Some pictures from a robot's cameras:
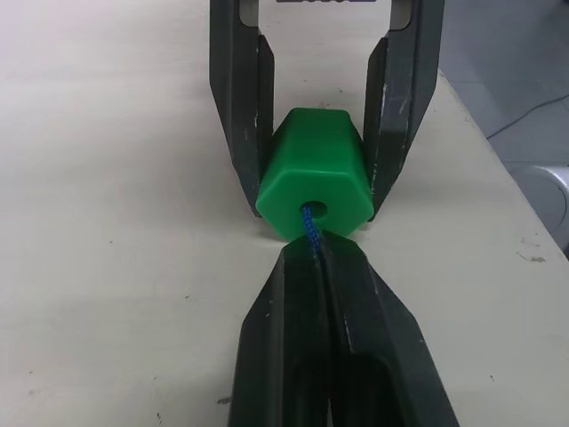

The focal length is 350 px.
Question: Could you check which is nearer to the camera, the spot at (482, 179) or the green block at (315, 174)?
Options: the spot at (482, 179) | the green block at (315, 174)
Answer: the green block at (315, 174)

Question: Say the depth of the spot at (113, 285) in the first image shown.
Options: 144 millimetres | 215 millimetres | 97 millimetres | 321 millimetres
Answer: 97 millimetres

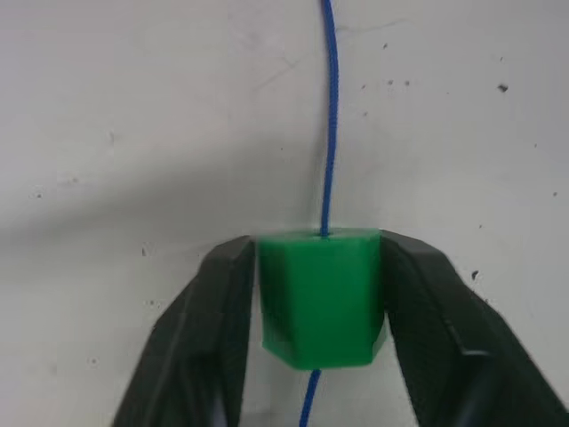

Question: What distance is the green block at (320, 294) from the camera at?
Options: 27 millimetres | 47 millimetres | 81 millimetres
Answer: 81 millimetres

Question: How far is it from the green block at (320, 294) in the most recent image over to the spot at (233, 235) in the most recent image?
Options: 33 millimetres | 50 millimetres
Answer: 33 millimetres

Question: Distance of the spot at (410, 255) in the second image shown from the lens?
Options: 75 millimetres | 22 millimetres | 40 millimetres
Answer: 75 millimetres

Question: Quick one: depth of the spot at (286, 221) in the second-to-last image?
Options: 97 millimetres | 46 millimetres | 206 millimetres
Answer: 97 millimetres

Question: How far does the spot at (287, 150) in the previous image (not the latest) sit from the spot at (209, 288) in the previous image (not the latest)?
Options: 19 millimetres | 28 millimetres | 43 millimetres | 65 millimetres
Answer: 43 millimetres

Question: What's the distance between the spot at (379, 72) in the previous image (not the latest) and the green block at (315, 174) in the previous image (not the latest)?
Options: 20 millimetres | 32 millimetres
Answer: 32 millimetres

